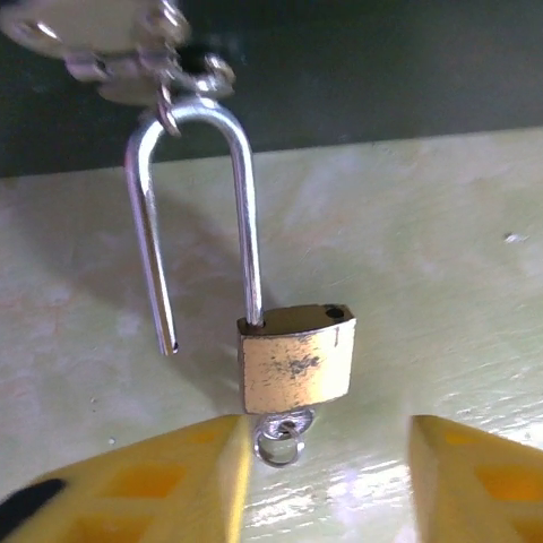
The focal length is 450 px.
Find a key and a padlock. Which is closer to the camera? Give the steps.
Key: pixel (282, 424), depth ≈ 13.3 cm
Padlock: pixel (296, 360), depth ≈ 11.2 cm
Compare the depths: 11.2 < 13.3
Answer: padlock
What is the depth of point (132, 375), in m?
0.136
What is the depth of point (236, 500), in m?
0.086
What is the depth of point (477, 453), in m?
0.072
